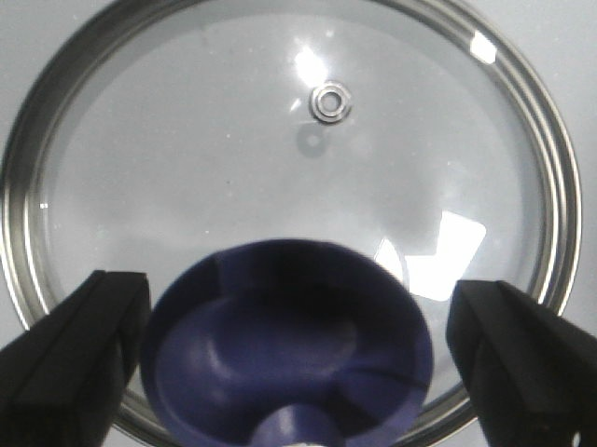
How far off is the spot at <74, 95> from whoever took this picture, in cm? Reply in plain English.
From where the picture was taken, the spot at <74, 95> is about 13.3 centimetres away.

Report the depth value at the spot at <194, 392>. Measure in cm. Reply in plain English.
By my estimate, the spot at <194, 392> is 10.1 centimetres from the camera.

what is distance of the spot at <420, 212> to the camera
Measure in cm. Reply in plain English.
The camera sees the spot at <420, 212> at a depth of 14.5 centimetres.

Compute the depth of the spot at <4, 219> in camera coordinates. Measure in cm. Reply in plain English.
Looking through the camera, the spot at <4, 219> is about 14.2 centimetres away.

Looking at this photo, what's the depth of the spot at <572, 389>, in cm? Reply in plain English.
From where the picture was taken, the spot at <572, 389> is about 7.2 centimetres away.

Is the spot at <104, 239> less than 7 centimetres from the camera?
no

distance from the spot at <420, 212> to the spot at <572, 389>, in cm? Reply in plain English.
A straight line from the spot at <420, 212> to the spot at <572, 389> would be 7.8 centimetres long.

